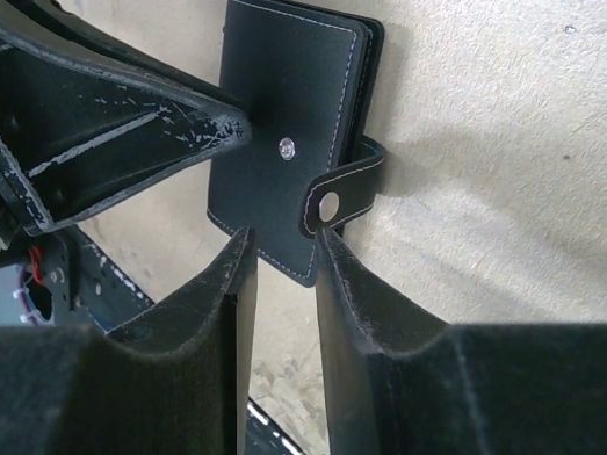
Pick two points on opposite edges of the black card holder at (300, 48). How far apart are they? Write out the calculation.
Actual size: about 10.9 cm
Opposite edges: (287, 274), (312, 6)
Size in the image = sqrt((312 - 287)^2 + (274 - 6)^2) = 269 px
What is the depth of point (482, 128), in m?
0.158
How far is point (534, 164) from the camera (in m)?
0.150
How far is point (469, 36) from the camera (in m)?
0.155
